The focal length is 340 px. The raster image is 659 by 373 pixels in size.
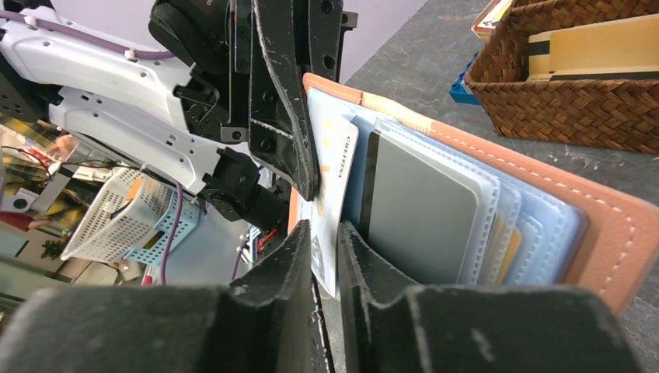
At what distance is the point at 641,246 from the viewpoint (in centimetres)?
7.2

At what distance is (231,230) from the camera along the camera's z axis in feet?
2.268

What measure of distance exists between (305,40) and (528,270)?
0.162 m

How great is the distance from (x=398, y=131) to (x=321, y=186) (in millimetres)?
56

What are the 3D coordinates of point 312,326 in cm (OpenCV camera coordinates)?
(-1.8, 16.3, 39.2)

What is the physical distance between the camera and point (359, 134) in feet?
0.418

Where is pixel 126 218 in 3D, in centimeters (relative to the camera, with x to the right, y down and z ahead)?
(-45.4, 7.0, 75.2)

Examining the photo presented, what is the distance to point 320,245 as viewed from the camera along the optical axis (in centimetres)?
16.5

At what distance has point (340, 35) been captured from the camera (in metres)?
0.199

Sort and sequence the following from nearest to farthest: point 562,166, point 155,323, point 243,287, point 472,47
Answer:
point 155,323 → point 243,287 → point 562,166 → point 472,47

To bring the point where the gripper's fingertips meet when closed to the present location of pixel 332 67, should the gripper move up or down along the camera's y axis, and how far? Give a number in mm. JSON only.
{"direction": "up", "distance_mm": 87}

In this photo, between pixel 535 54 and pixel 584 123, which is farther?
pixel 535 54

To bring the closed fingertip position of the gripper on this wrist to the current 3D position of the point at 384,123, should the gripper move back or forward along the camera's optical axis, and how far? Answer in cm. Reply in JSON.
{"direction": "back", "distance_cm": 3.1}

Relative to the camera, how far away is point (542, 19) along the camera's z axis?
0.311 metres

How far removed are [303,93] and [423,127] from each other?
8.6cm

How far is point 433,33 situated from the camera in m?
0.552

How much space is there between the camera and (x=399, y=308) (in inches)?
1.55

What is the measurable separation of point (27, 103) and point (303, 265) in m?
0.421

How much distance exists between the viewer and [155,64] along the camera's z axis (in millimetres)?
319

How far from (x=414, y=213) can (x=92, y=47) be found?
14.15 inches

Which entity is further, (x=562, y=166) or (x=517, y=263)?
(x=562, y=166)

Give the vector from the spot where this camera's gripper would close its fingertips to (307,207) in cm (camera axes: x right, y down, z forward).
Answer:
(-0.9, -0.6, 2.9)

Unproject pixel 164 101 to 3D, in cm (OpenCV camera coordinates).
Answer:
(-15.8, -8.3, 32.3)

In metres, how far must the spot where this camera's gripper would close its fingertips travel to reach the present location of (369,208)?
0.030

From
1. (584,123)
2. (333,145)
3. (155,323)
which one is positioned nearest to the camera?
(155,323)

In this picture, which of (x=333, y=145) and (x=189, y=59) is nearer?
(x=333, y=145)

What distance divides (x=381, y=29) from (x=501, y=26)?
0.413 metres
